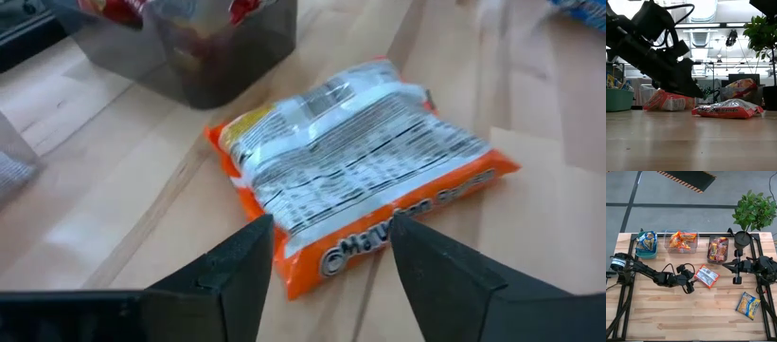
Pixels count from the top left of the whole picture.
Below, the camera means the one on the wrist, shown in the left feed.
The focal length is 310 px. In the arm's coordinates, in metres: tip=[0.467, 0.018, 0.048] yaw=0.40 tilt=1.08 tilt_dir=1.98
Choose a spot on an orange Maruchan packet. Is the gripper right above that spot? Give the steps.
Orange Maruchan packet: pixel (359, 176)
Going straight down, the gripper lands at: (330, 272)
Offset right in the image ~ 0.017 m
Offset up in the image ~ 0.046 m
Image right, in the arm's axes = (cos(yaw), sin(yaw)) = (cos(0.40), sin(0.40)) = (0.921, 0.389)
Image up, in the arm's axes = (-sin(yaw), cos(yaw)) = (-0.389, 0.921)
Move = offset right * image right + offset up * image up = 0.017 * (0.921, 0.389) + 0.046 * (-0.389, 0.921) = (-0.002, 0.049) m
Target = tip + move = (0.467, 0.018) + (-0.002, 0.049) = (0.465, 0.067) m
Length of the move = sqrt((-0.002)**2 + 0.049**2) = 0.049 m
Lined up (within 0.02 m)? 0.049 >= 0.02, so no
